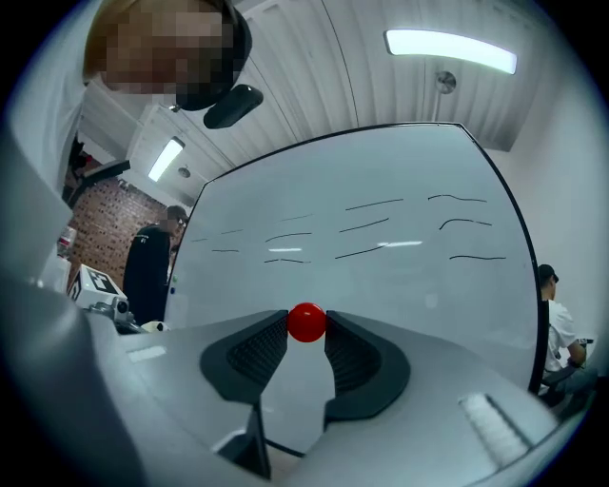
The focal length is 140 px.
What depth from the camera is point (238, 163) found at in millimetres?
2005

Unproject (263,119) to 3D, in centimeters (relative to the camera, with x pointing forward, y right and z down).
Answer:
(137.6, -50.3, -146.5)

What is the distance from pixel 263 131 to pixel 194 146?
3.730 ft

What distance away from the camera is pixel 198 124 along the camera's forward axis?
130.3 cm

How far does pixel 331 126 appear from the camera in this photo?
143.1 centimetres

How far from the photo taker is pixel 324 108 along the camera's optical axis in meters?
1.241

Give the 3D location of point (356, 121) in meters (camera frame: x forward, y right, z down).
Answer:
(1.332, 0.594, -1.404)

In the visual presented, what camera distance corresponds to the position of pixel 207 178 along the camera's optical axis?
2277mm

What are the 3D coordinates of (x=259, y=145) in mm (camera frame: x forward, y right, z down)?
(1726, -637, -1344)

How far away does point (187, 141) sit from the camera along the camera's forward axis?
4.938 ft

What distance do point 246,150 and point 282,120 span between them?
0.710 meters

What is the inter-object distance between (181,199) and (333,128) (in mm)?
3741

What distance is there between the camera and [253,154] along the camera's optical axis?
1.870 metres

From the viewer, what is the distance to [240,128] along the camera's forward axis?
57.87 inches

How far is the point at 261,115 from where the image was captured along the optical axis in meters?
1.330
